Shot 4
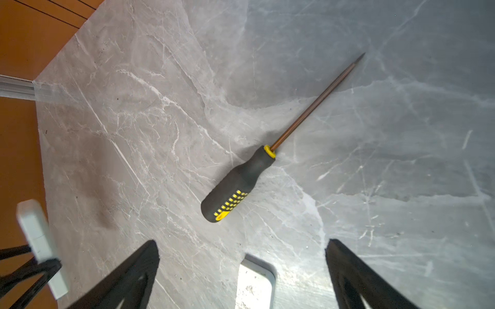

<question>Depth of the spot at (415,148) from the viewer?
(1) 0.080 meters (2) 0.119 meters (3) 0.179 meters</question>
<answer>2</answer>
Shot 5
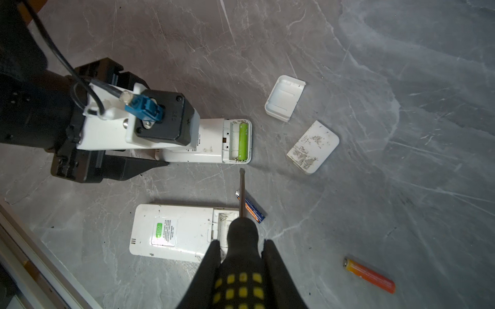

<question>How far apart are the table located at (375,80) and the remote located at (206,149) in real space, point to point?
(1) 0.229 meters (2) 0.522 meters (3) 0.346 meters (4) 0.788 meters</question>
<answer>1</answer>
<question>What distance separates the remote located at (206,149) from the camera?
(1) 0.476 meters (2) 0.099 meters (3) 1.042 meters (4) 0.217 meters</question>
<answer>4</answer>
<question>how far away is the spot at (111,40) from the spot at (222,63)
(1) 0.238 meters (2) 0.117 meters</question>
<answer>1</answer>
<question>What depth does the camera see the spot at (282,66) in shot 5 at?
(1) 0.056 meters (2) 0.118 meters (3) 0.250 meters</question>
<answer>3</answer>
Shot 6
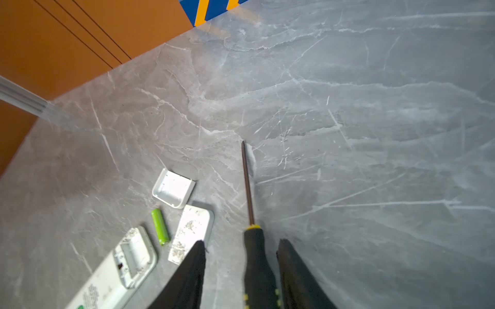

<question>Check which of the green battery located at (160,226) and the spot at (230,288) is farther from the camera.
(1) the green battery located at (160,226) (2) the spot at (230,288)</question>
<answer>1</answer>
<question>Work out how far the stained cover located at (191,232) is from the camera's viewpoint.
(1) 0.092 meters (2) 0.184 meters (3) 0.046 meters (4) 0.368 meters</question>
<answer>2</answer>
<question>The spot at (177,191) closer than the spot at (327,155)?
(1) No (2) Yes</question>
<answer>1</answer>
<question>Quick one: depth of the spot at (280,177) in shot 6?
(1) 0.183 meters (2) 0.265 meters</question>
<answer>1</answer>
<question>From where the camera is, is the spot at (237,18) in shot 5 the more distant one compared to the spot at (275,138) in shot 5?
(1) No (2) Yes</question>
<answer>2</answer>
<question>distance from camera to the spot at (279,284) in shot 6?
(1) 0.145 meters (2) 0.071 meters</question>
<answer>1</answer>
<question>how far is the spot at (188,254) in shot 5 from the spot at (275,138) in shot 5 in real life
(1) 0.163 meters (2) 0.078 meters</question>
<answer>1</answer>
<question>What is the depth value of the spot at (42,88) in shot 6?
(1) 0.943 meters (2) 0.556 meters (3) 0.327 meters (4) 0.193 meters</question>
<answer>2</answer>
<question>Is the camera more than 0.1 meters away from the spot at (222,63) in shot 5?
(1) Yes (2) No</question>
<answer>1</answer>
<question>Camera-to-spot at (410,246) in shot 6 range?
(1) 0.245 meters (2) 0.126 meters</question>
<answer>2</answer>
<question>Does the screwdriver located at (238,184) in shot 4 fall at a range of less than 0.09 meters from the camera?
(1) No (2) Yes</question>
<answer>1</answer>
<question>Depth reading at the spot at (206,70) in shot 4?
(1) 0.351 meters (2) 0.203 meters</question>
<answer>2</answer>
